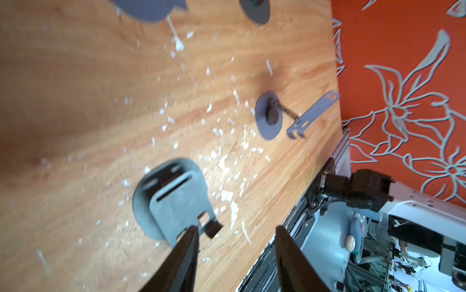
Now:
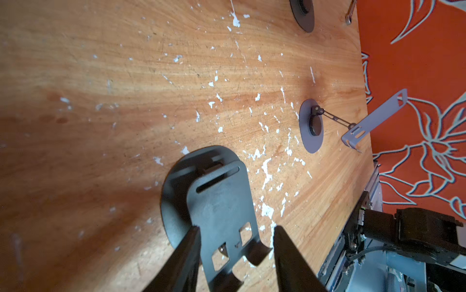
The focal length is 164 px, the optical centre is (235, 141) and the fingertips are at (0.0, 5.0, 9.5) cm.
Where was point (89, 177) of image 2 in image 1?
[76, 206]
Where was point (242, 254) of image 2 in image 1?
[202, 231]
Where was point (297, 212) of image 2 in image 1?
[256, 190]
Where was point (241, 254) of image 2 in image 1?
[200, 233]
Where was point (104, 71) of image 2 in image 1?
[67, 131]
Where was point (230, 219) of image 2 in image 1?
[188, 212]
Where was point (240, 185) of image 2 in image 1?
[195, 187]
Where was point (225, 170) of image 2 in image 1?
[179, 180]
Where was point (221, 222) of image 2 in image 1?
[181, 216]
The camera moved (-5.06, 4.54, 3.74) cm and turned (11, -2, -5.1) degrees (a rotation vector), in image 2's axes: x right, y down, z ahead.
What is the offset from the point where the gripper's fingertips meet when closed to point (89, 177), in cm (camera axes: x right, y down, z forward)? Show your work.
In image 1: (76, 206)
Lens distortion: small
With the camera's turn undone = (76, 206) rotated by (-11, 2, 5.1) degrees = (66, 227)
Disparity in y = 227 - 177 = 50 px
Pixels from centre = 227 - 141 = 86 px
Depth = (focal length * move down - pixels from centre * move ahead) / disparity = (164 * 4.54 - 86 * 3.74) / 50 = (744.56 - 321.64) / 50 = 422.92 / 50 = 8.5 cm
Right of the camera = (x - centre x) * depth / focal length = (89 - 235) * 8.5 / 164 = -7.6 cm
Down from the camera = (y - centre y) * depth / focal length = (177 - 141) * 8.5 / 164 = 1.9 cm
Offset = (right, down, depth) - fingertips = (-7.6, 1.9, 8.5) - (0.0, 5.0, 9.5) = (-7.6, -3.1, -1.0) cm
Between the fingers? no
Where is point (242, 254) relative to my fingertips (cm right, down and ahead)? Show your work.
In image 1: (202, 231)
Lens distortion: small
With the camera's turn undone = (202, 231) rotated by (-11, 2, 5.1) degrees = (193, 273)
Disparity in x = 193 - 242 = -49 px
Pixels from centre = 193 - 235 = -42 px
Depth = (focal length * move right - pixels from centre * move ahead) / disparity = (164 * (-5.06) - (-42) * 3.74) / (-49) = (-829.84 - (-157.08)) / (-49) = -672.76 / (-49) = 13.7 cm
Right of the camera ≈ 0.6 cm
Down from the camera ≈ 8.8 cm
Offset = (right, down, depth) - fingertips = (0.6, 8.8, 13.7) - (0.0, 5.0, 9.5) = (0.6, 3.8, 4.2) cm
Between the fingers? no
